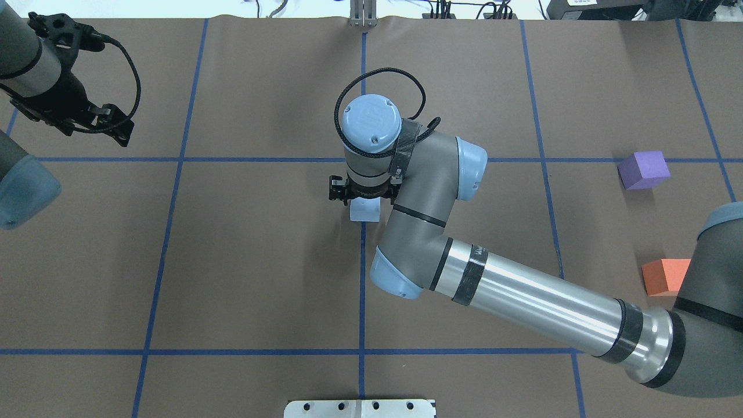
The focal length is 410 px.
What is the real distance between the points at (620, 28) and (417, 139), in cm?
85.9
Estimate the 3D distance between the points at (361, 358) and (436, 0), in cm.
96.9
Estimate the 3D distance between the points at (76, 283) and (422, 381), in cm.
69.1
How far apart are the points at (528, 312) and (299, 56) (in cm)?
80.2
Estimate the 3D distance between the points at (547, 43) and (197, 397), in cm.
110.4
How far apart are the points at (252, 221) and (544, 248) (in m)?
0.605
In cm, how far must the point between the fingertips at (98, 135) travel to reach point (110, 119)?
11.7
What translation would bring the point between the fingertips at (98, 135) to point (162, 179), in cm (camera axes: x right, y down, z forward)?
0.1, 5.7, 20.4
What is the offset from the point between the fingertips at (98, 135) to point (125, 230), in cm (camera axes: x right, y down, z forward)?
-5.2, 16.5, 15.9
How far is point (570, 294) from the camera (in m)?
0.487
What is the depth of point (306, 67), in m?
0.987
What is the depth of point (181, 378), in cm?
73.7
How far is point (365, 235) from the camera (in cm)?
83.5
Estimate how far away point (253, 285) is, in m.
0.796
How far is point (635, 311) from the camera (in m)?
0.482
